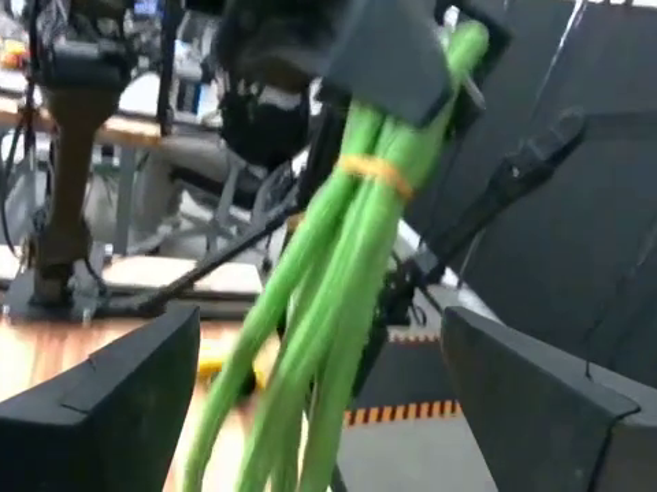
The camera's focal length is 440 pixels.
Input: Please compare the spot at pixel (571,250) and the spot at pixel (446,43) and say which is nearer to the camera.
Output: The spot at pixel (446,43).
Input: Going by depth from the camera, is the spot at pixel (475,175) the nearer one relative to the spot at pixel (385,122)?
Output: No.
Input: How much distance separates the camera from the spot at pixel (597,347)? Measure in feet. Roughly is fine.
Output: About 7 ft.
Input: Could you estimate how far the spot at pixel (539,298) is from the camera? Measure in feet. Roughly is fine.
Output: About 8 ft.
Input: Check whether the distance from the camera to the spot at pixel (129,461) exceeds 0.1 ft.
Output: Yes.
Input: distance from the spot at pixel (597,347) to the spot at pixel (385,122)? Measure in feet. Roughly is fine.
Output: About 8 ft.
